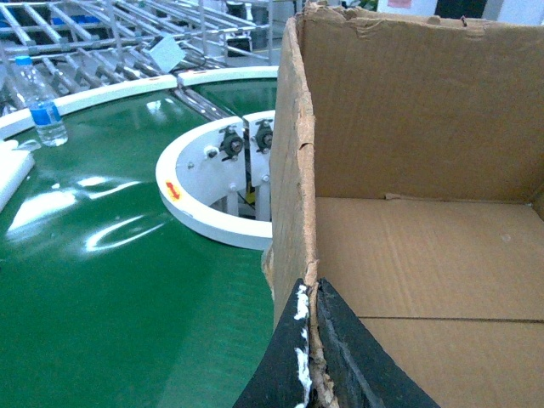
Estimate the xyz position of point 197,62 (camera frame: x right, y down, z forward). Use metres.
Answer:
(-0.415, -0.754, 1.721)

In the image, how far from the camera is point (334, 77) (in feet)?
0.93

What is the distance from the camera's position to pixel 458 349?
27.8cm

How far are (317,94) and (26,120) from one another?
1.01 meters

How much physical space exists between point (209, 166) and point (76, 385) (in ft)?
2.05

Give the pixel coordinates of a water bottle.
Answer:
[37,102]

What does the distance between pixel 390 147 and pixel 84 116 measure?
1044 mm

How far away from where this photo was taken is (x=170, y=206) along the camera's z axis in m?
0.65

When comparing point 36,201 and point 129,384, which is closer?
point 129,384

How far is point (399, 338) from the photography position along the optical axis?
28.0cm

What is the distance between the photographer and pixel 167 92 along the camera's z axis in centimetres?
127.0

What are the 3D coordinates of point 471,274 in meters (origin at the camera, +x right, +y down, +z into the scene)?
(0.183, 0.061, 0.328)

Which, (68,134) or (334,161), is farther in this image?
(68,134)

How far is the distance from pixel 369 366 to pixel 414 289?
271 mm

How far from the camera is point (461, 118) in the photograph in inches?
12.59

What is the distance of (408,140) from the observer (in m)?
0.34

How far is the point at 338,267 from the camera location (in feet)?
1.06

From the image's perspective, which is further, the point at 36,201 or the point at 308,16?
the point at 36,201
